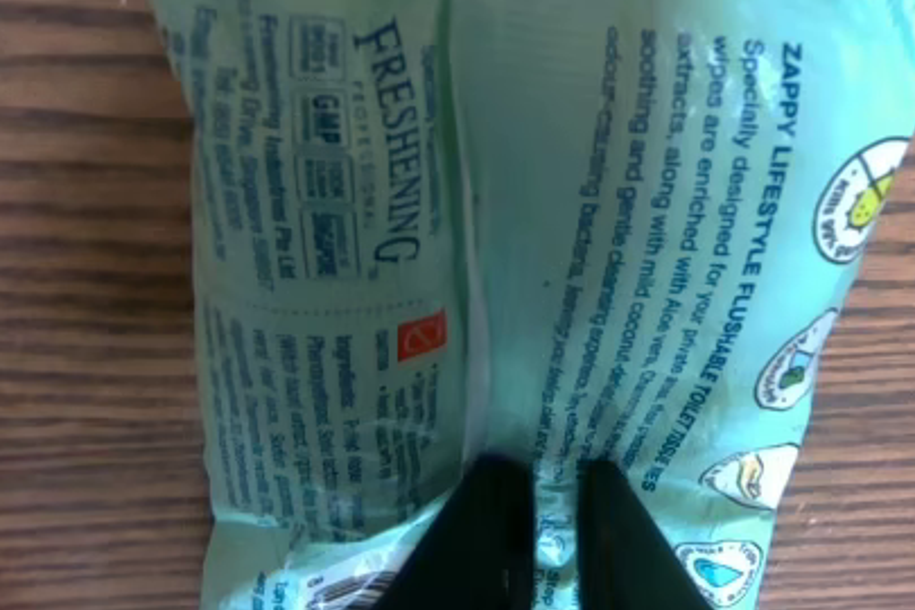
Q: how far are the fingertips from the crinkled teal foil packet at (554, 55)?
approximately 5.6 cm
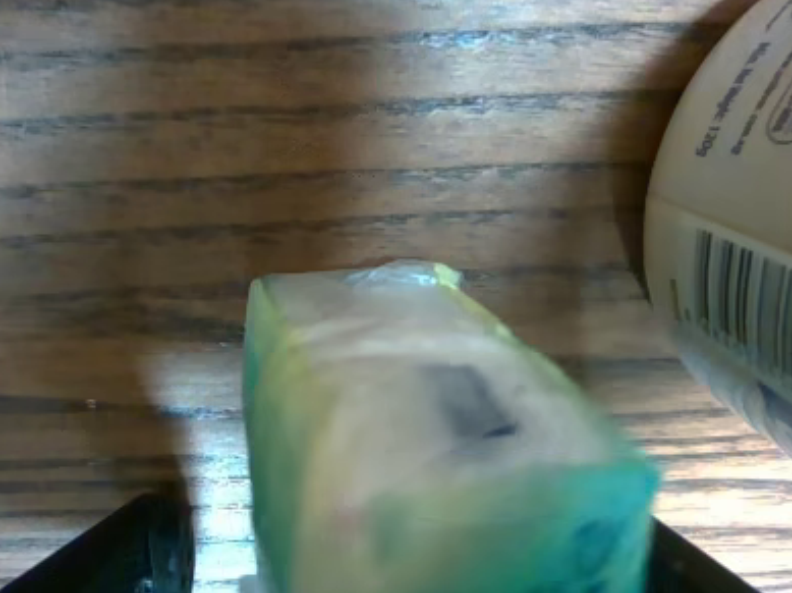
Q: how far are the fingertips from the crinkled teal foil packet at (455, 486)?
approximately 5.3 cm
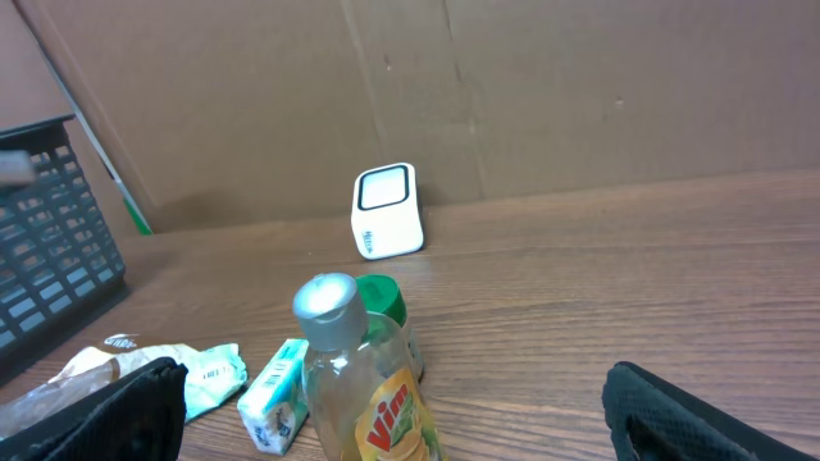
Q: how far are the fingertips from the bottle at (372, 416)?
approximately 11.7 cm
